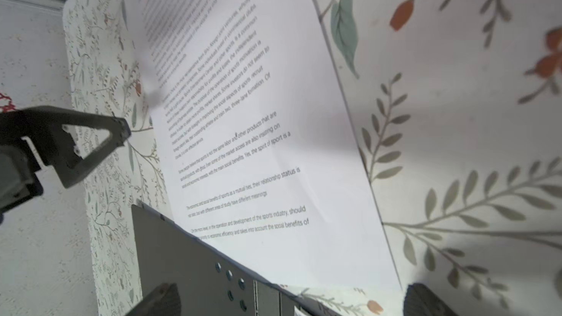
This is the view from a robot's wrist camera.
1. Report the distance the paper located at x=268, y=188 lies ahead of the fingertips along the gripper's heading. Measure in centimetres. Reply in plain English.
About 6.6 cm.
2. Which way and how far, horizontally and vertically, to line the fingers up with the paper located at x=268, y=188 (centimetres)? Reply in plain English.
Roughly 1.3 cm to the left and 0.2 cm up.
